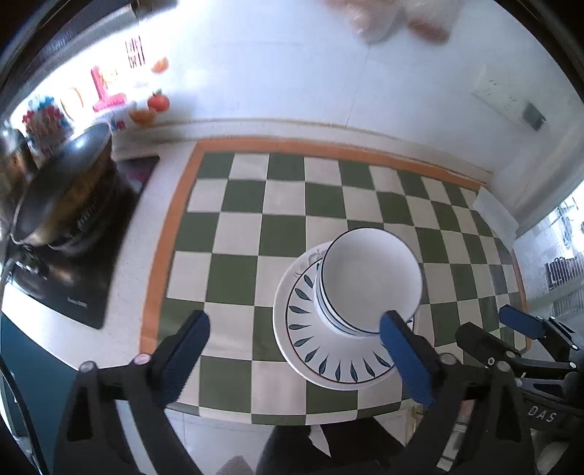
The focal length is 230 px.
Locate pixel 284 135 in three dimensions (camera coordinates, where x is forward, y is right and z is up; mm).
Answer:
(482, -22, 263)

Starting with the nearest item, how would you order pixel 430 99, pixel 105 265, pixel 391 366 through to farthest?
1. pixel 391 366
2. pixel 105 265
3. pixel 430 99

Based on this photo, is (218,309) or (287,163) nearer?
(218,309)

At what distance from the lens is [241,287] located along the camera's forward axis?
0.325 m

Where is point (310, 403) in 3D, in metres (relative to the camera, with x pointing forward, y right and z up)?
(0.257, 0.022, -0.217)

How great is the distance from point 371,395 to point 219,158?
52.5 centimetres

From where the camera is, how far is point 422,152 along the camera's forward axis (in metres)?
0.494

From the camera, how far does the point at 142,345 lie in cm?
26.3

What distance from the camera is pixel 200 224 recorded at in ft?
1.192

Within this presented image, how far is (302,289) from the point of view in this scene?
0.965 ft

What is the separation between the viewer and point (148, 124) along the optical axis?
0.416 metres

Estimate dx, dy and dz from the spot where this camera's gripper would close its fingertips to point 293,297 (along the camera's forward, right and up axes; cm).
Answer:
(15.5, 0.0, -3.0)

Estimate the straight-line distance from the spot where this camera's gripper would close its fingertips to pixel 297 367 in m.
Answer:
0.159

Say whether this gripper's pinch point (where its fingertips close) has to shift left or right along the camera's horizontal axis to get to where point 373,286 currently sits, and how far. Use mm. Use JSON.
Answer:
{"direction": "right", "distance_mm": 88}

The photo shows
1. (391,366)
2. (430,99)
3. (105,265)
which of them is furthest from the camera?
(430,99)

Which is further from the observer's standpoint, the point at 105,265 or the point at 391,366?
the point at 105,265

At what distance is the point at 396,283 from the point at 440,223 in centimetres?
30.4

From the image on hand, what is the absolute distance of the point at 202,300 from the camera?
30.8 centimetres

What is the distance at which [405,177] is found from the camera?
1.543ft

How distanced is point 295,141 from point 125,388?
1.723 feet

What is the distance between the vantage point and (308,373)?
0.243 meters

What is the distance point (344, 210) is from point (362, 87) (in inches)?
10.66

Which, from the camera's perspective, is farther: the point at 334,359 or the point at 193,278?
the point at 193,278

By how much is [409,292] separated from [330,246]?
10.2 centimetres

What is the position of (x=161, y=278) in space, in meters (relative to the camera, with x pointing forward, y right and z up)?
(0.314, -0.213, -0.050)

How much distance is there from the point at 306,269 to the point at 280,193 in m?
0.174

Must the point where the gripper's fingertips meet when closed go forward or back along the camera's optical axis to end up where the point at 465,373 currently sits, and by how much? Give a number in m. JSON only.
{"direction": "back", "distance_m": 0.075}
